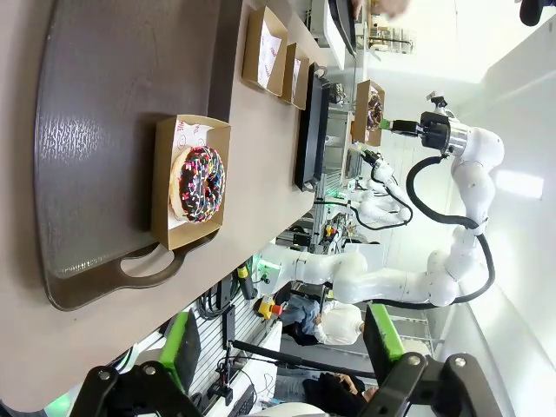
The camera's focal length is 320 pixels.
closest between the surface at [121, 334] and the surface at [484, 112]: the surface at [121, 334]
the sprinkled chocolate donut located at [198, 182] camera range: 35 centimeters
distance from camera to the surface at [519, 211]: 255 centimeters
true distance the sprinkled chocolate donut located at [198, 182] to the surface at [249, 331]: 97 centimeters
